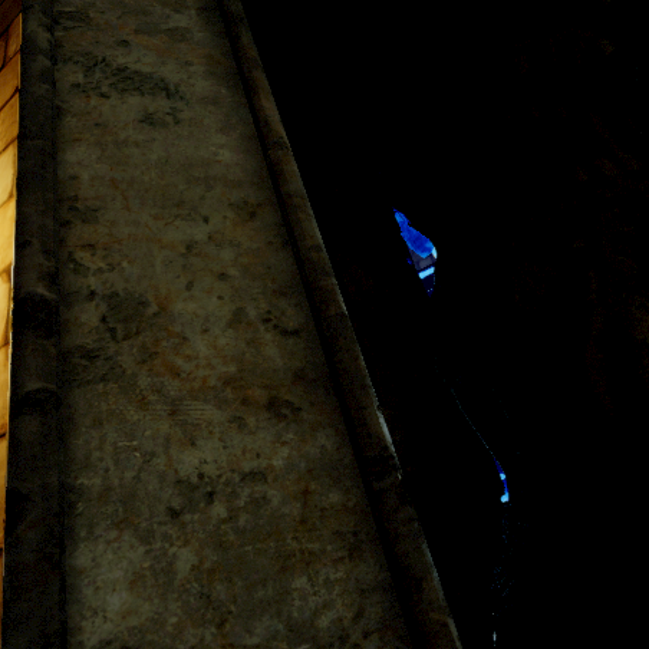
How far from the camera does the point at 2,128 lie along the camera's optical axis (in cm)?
205

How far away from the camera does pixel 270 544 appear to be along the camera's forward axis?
0.90 m

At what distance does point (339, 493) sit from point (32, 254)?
2.96 feet

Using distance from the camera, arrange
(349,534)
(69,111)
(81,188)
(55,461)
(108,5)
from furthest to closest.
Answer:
(108,5), (69,111), (81,188), (349,534), (55,461)

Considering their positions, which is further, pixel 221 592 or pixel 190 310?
pixel 190 310

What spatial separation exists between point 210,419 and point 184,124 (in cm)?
99

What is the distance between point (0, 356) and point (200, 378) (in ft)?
2.93

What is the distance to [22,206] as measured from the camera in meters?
1.12

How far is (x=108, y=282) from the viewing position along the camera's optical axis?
3.62 feet

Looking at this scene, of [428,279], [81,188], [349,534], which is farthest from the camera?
[428,279]

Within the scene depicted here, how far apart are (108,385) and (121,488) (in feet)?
0.75

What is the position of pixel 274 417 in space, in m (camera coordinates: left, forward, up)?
(0.12, 1.04, -0.21)

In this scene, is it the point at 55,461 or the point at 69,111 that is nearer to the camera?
the point at 55,461

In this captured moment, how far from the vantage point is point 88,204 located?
47.6 inches

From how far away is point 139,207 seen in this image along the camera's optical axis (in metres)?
1.25

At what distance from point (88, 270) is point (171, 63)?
36.5 inches

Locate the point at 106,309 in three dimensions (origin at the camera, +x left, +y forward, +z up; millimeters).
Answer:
(523, 1066, 34)

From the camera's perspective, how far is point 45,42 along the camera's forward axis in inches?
57.5

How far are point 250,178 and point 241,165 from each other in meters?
0.06

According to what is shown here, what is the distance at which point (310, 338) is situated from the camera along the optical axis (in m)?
1.18

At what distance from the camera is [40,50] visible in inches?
56.0

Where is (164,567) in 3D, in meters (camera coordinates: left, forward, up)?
(0.30, 0.83, -0.46)
